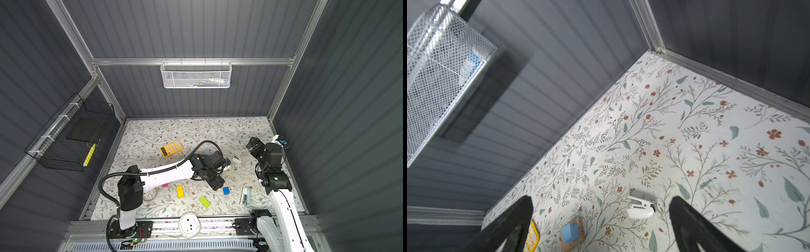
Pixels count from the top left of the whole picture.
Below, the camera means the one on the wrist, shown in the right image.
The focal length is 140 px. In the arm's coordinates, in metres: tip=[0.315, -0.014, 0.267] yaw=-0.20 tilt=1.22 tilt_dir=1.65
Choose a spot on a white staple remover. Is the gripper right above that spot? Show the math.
White staple remover: pixel (640, 210)
Going straight down, the gripper lands at: (683, 225)
Gap right in the picture ≈ -0.069 m
Gap up in the picture ≈ 0.028 m
Picture right, in the arm's axes = (cos(yaw), sin(yaw)) = (cos(-0.20), sin(-0.20)) = (0.980, -0.199)
Picture up, in the arm's axes = (-sin(yaw), cos(yaw)) = (0.199, 0.980)
Move = gap right * picture right + gap up * picture up = -0.069 * (0.980, -0.199) + 0.028 * (0.199, 0.980) = (-0.062, 0.041) m
Goal = tip + move = (0.315, -0.014) + (-0.062, 0.041) = (0.253, 0.027) m
Distance to move = sqrt((-0.062)^2 + 0.041^2) = 0.074 m
Lined up (within 0.02 m)? 0.074 >= 0.02, so no
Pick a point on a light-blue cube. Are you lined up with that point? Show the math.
Light-blue cube: pixel (570, 232)
Going straight down, the gripper lands at: (683, 225)
Gap right in the picture ≈ -0.251 m
Gap up in the picture ≈ -0.004 m
Picture right, in the arm's axes = (cos(yaw), sin(yaw)) = (cos(-0.20), sin(-0.20)) = (0.980, -0.199)
Picture up, in the arm's axes = (-sin(yaw), cos(yaw)) = (0.199, 0.980)
Move = gap right * picture right + gap up * picture up = -0.251 * (0.980, -0.199) + (-0.004) * (0.199, 0.980) = (-0.247, 0.046) m
Goal = tip + move = (0.315, -0.014) + (-0.247, 0.046) = (0.068, 0.032) m
Distance to move = sqrt((-0.247)^2 + 0.046^2) = 0.251 m
Lined up (within 0.02 m)? 0.251 >= 0.02, so no
